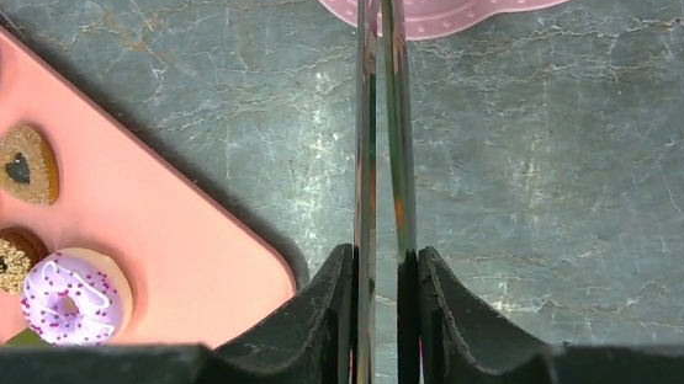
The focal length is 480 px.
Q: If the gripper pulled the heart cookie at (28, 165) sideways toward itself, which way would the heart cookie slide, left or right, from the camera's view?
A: Right
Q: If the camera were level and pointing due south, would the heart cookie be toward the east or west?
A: East
